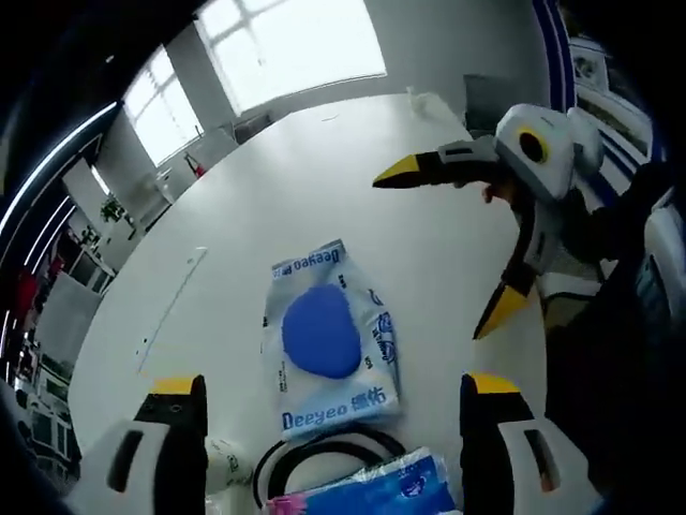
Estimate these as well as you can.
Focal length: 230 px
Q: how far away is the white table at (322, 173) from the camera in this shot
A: 0.497 m
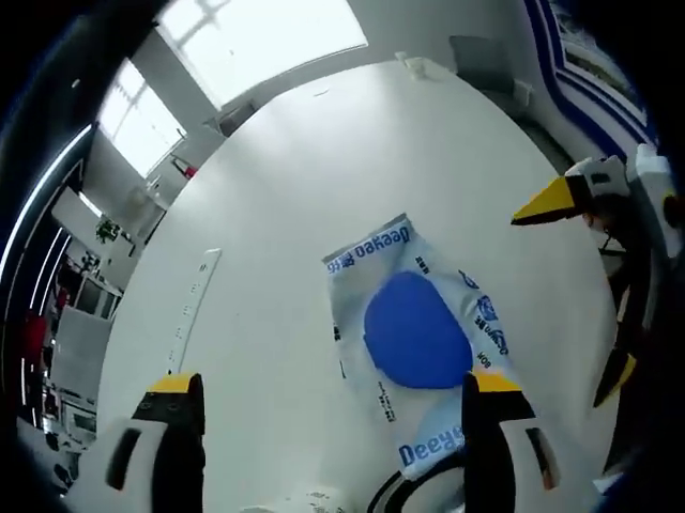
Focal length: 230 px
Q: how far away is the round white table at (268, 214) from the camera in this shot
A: 0.367 m
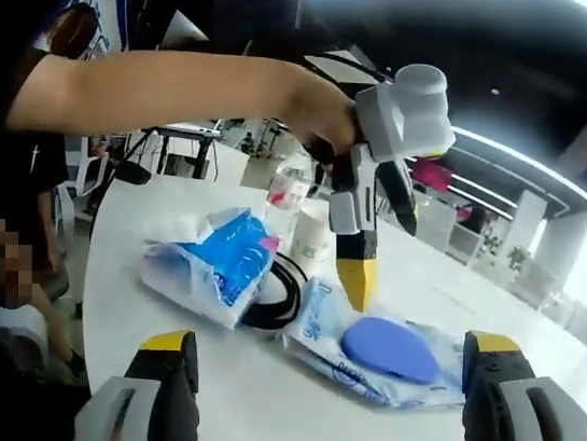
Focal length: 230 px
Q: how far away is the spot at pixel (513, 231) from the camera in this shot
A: 3.167 m
